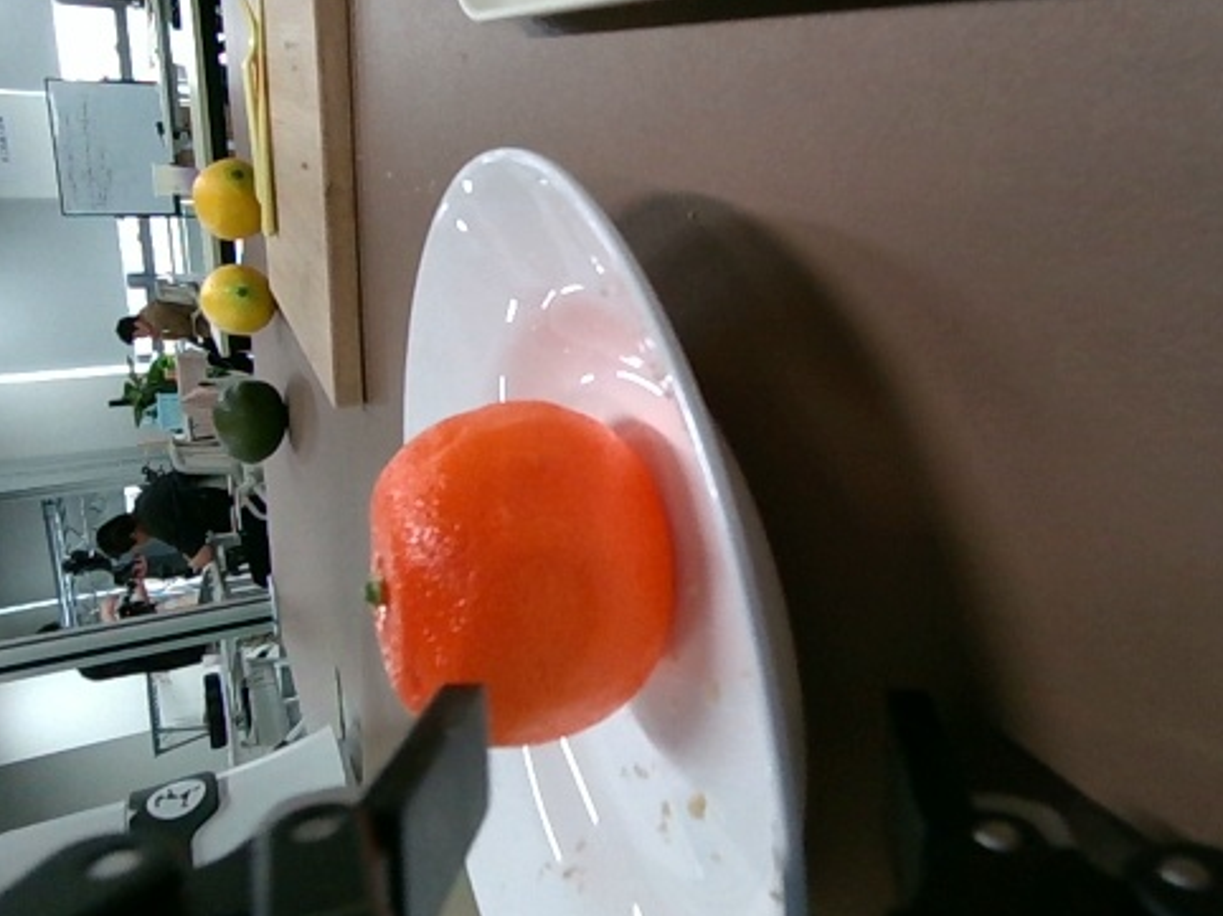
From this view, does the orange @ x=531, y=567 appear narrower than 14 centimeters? Yes.
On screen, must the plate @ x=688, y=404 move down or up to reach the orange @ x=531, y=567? Down.
